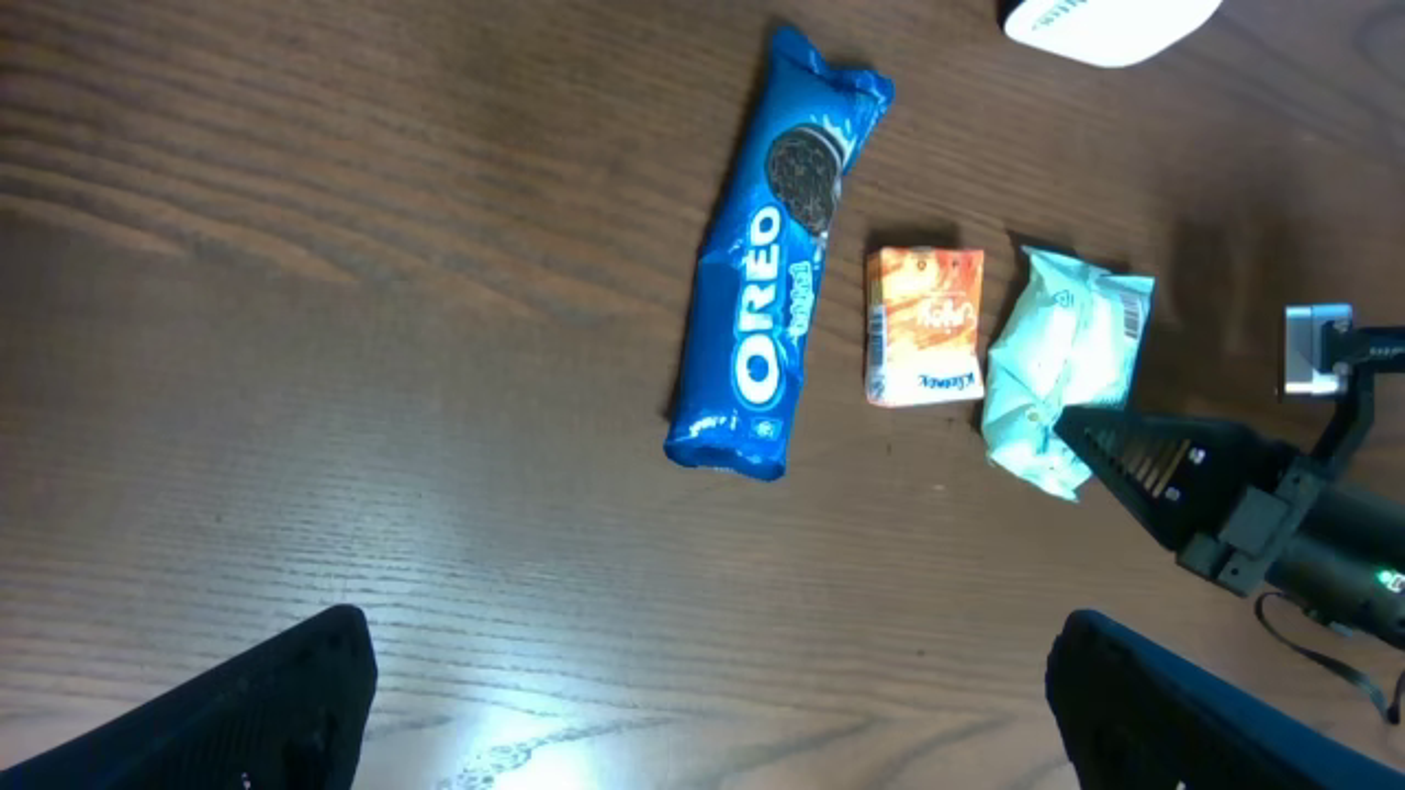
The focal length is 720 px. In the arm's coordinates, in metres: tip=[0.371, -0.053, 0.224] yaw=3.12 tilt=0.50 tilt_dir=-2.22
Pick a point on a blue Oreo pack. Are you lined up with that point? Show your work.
Blue Oreo pack: pixel (826, 102)
Spot straight below the gripper: (543, 442)
Error right in the picture ≈ 0.117 m
Error up in the picture ≈ 0.151 m
Picture right, in the arm's axes = (cos(yaw), sin(yaw)) = (cos(3.12), sin(3.12)) = (-1.000, 0.022)
Picture up, in the arm's axes = (-sin(yaw), cos(yaw)) = (-0.022, -1.000)
Move = error right × picture right + error up × picture up = 0.117 × (-1.000, 0.022) + 0.151 × (-0.022, -1.000) = (-0.120, -0.148) m
Goal = tip + move = (0.371, -0.053) + (-0.120, -0.148) = (0.251, -0.201) m
Distance to move = √((-0.120)² + (-0.148)²) = 0.191 m
Lined up (within 0.02 m)? 0.191 ≥ 0.02, so no
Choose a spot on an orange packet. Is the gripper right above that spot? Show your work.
Orange packet: pixel (925, 281)
Spot straight below the gripper: (543, 442)
Error right in the picture ≈ 0.169 m
Error up in the picture ≈ 0.076 m
Picture right, in the arm's axes = (cos(yaw), sin(yaw)) = (cos(3.12), sin(3.12)) = (-1.000, 0.022)
Picture up, in the arm's axes = (-sin(yaw), cos(yaw)) = (-0.022, -1.000)
Move = error right × picture right + error up × picture up = 0.169 × (-1.000, 0.022) + 0.076 × (-0.022, -1.000) = (-0.171, -0.072) m
Goal = tip + move = (0.371, -0.053) + (-0.171, -0.072) = (0.200, -0.125) m
Distance to move = √((-0.171)² + (-0.072)²) = 0.186 m
Lined up (within 0.02 m)? 0.186 ≥ 0.02, so no
